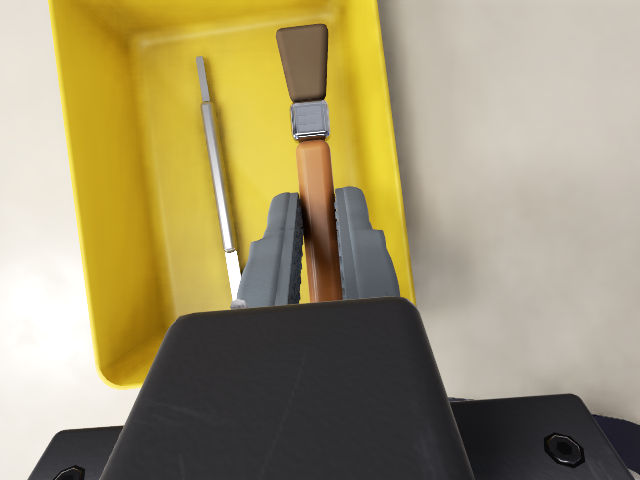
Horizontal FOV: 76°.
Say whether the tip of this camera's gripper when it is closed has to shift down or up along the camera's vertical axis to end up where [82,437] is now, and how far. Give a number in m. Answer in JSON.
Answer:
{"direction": "down", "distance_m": 0.043}

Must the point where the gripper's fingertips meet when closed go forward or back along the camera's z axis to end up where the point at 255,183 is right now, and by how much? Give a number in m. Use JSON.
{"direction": "forward", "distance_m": 0.105}

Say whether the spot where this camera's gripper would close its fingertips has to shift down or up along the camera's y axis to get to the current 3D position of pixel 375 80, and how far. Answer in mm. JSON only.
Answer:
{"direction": "up", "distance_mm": 72}

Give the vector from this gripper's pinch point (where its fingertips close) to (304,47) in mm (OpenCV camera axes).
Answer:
(-6, -63, -7)

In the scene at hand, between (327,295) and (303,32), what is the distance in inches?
4.09

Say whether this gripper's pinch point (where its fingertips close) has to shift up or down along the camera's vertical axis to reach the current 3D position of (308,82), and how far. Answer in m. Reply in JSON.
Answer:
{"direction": "up", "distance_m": 0.049}

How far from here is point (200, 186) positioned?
274 mm

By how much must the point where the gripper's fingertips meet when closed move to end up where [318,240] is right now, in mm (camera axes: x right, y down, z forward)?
(0, 13, -7)

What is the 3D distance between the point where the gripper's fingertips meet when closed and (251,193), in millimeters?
116

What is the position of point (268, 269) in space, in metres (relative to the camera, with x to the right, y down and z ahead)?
(-0.014, 0.008, 0.115)

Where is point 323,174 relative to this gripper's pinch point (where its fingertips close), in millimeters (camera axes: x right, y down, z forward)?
(2, -13, -7)

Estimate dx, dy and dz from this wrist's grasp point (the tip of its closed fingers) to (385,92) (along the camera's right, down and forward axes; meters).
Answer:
(0.034, -0.062, 0.040)

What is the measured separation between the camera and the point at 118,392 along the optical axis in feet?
0.921

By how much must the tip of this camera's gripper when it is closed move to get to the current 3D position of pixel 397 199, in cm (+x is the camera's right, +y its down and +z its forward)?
(4.0, -0.8, 4.0)

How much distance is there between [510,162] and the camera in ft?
0.884

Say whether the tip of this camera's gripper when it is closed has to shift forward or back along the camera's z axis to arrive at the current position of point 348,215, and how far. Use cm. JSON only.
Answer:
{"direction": "back", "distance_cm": 2.7}

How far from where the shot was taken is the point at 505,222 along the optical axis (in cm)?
27.0

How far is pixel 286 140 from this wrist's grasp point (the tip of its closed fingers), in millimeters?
119
